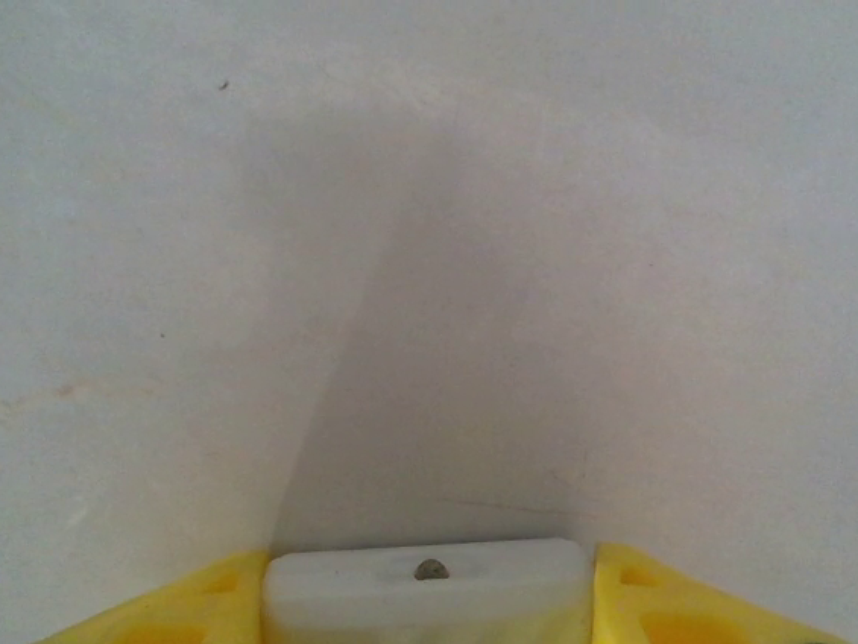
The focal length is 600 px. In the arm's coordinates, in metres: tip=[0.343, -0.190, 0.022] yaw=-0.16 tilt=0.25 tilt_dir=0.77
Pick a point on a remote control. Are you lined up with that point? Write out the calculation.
Remote control: pixel (429, 621)
Going straight down, the gripper lands at: (428, 585)
Gap right in the picture ≈ -0.002 m
Gap up in the picture ≈ 0.004 m
Picture right, in the arm's axes = (cos(yaw), sin(yaw)) = (cos(-0.16), sin(-0.16)) = (0.987, -0.159)
Picture up, in the arm's axes = (-sin(yaw), cos(yaw)) = (0.159, 0.987)
Move = gap right × picture right + gap up × picture up = -0.002 × (0.987, -0.159) + 0.004 × (0.159, 0.987) = (-0.001, 0.004) m
Goal = tip + move = (0.343, -0.190) + (-0.001, 0.004) = (0.342, -0.186) m
Distance to move = √((-0.001)² + 0.004²) = 0.004 m
Lined up (within 0.02 m)? 0.004 < 0.02, so yes
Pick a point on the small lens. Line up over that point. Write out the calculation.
Small lens: pixel (429, 570)
Going straight down, the gripper lands at: (428, 585)
Gap right in the picture ≈ -0.001 m
Gap up in the picture ≈ 0.007 m
Picture right, in the arm's axes = (cos(yaw), sin(yaw)) = (cos(-0.16), sin(-0.16)) = (0.987, -0.159)
Picture up, in the arm's axes = (-sin(yaw), cos(yaw)) = (0.159, 0.987)
Move = gap right × picture right + gap up × picture up = -0.001 × (0.987, -0.159) + 0.007 × (0.159, 0.987) = (0.000, 0.007) m
Goal = tip + move = (0.343, -0.190) + (0.000, 0.007) = (0.343, -0.183) m
Distance to move = √(0.000² + 0.007²) = 0.007 m
Lined up before the move (within 0.02 m)? 0.007 < 0.02, so yes
